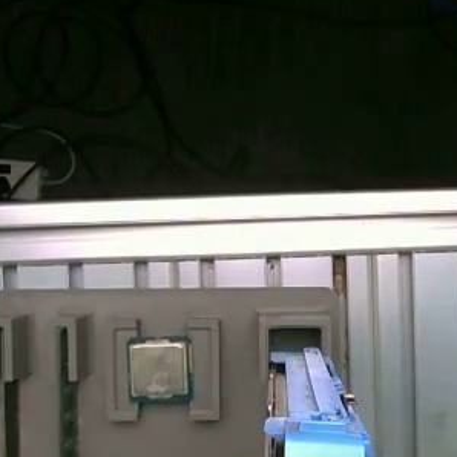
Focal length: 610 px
If the robot picked up the disk, it would carry it to the processor chip by moving it to the left in the frame.
the disk is the destination; in depth from the camera, the processor chip goes closer
